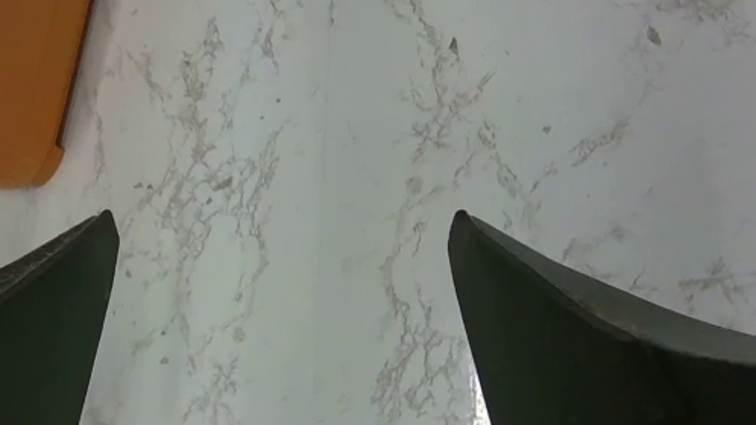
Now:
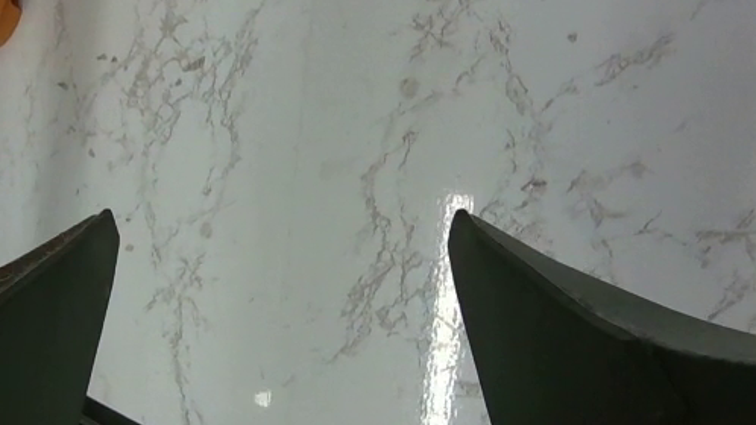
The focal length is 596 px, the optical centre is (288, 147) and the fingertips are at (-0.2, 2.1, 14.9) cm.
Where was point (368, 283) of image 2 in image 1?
[394, 366]
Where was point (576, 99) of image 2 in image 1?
[557, 179]
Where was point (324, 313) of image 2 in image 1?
[355, 402]
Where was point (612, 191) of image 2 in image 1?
[600, 254]
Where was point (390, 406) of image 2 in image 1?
out of view
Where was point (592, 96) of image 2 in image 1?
[571, 175]
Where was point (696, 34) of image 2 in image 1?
[645, 116]
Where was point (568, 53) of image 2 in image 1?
[545, 142]
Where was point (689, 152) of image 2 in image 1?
[660, 214]
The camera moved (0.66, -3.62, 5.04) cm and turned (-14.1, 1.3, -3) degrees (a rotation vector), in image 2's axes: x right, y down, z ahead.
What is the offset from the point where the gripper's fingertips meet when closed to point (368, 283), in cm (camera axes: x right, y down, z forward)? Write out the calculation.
Match in image 1: (394, 366)
Lens distortion: small
Corrected for the turn = (394, 366) rotated by (14.1, -1.3, 3) degrees = (367, 215)
Disparity in y = 215 - 283 = -68 px
Pixels from centre = 215 - 147 = 68 px
Depth = (focal length * move down - pixels from centre * move ahead) / disparity = (596 * (-3.62) - 68 * 5.04) / (-68) = (-2157.52 - 342.72) / (-68) = -2500.24 / (-68) = 36.8 cm
Right of the camera = (x - centre x) * depth / focal length = (368 - 288) * 36.8 / 596 = 4.9 cm
Down from the camera = (y - centre y) * depth / focal length = (283 - 147) * 36.8 / 596 = 8.4 cm
Offset = (right, down, depth) - fingertips = (4.9, 8.4, 36.8) - (-0.2, 2.1, 14.9) = (5.1, 6.3, 21.9) cm
If I closed now, would that point be between the fingertips? no
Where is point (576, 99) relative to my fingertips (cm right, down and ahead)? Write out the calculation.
Match in image 1: (557, 179)
Lens distortion: small
Corrected for the turn = (557, 179) rotated by (14.1, -1.3, 3) degrees = (546, 45)
Disparity in y = 45 - 99 = -54 px
Pixels from centre = 45 - 147 = -102 px
Depth = (focal length * move down - pixels from centre * move ahead) / disparity = (596 * (-3.62) - (-102) * 5.04) / (-54) = (-2157.52 - (-514.08)) / (-54) = -1643.44 / (-54) = 30.4 cm
Right of the camera = (x - centre x) * depth / focal length = (576 - 288) * 30.4 / 596 = 14.7 cm
Down from the camera = (y - centre y) * depth / focal length = (99 - 147) * 30.4 / 596 = -2.4 cm
Offset = (right, down, depth) - fingertips = (14.7, -2.4, 30.4) - (-0.2, 2.1, 14.9) = (14.9, -4.5, 15.5) cm
If I closed now, would that point be between the fingertips? no
